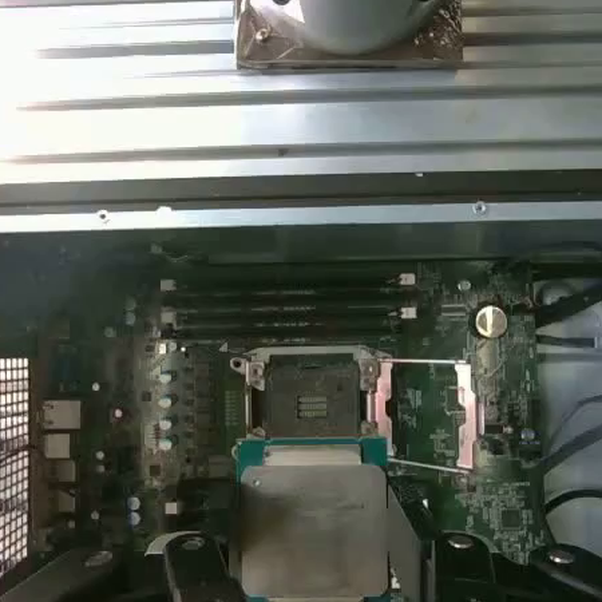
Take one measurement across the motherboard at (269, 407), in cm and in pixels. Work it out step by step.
Real size ≈ 29.5 cm
Edge pixels: (53, 404), (537, 412)
Size in pixels = sqrt((537 - 53)^2 + (412 - 404)^2) = 484 px
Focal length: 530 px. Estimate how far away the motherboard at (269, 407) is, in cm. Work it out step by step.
Depth = focal length * real size / size in pixels = 530 * 29.5 / 484 = 32.3 cm
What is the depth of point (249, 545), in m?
0.154
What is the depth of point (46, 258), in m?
0.265
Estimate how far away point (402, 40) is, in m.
0.365
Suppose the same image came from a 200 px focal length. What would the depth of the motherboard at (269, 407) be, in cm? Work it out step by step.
Depth = focal length * real size / size in pixels = 200 * 29.5 / 484 = 12.2 cm
